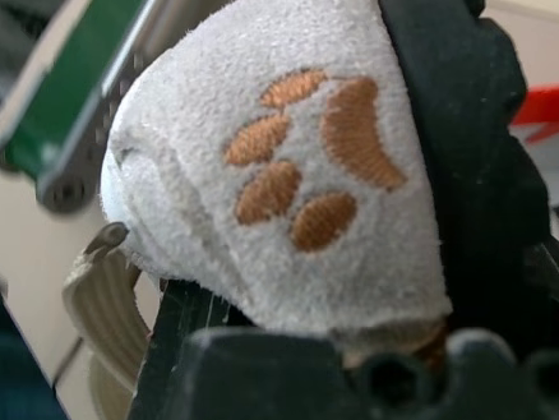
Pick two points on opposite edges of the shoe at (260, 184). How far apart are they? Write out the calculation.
True span ≈ 4.6 cm
Edges: (110, 221), (420, 145)
Apparent span = √((420 - 110)² + (221 - 145)²) = 319 px
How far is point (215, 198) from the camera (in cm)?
6.1
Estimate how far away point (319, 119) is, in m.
0.06
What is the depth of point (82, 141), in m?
0.34
